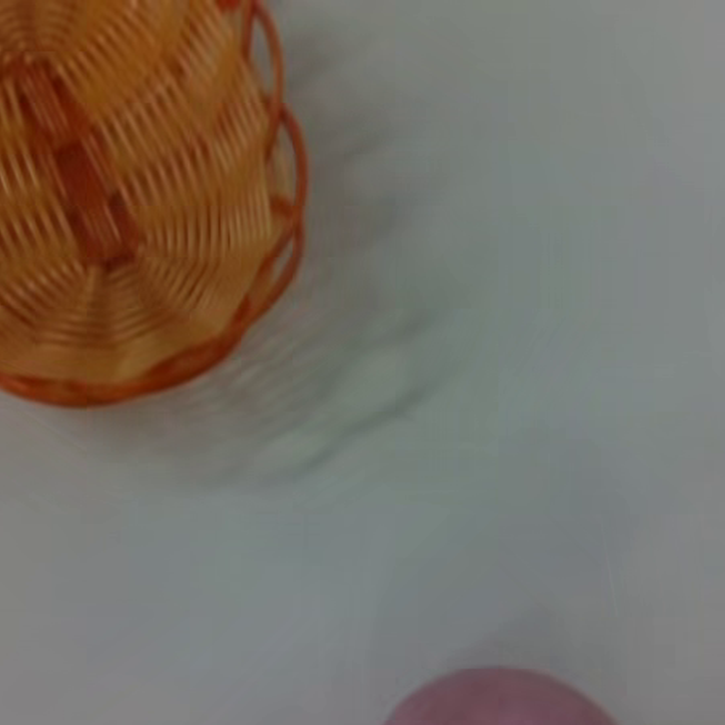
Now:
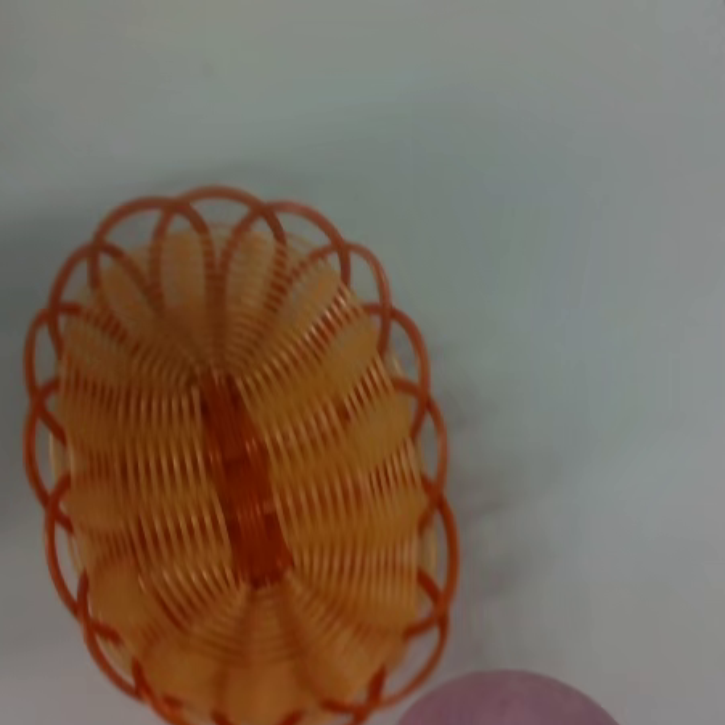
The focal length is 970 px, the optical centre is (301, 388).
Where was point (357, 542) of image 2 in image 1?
[212, 199]
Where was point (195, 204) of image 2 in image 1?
out of view
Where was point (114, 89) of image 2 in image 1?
out of view
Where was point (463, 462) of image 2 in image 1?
[328, 109]
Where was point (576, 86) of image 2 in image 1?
out of view
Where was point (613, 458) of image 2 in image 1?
[494, 73]
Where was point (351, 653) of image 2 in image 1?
[217, 304]
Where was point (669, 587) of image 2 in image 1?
[573, 191]
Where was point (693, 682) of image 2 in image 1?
[611, 280]
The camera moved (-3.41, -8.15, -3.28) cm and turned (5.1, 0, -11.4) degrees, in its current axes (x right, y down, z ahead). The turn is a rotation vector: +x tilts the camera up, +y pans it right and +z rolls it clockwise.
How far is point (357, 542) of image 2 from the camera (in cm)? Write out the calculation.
Same point in image 1: (212, 199)
Lens distortion: small
With the camera's turn undone = (212, 199) rotated by (-5.1, 0, 11.4) degrees = (243, 273)
Shift in y = 273 − 542 = -269 px
Pixels from centre = 273 − 388 = -115 px
Depth = (focal length × move down − pixels from centre × move ahead) ÷ shift = (970 × (-8.15) − (-115) × (-3.28)) ÷ (-269) = (-7905.5 − 377.2) ÷ (-269) = -8282.7 ÷ (-269) = 30.8 cm
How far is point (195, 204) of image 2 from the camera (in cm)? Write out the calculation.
Same point in image 1: out of view, so can't triangulate
Depth ≈ 33.6 cm
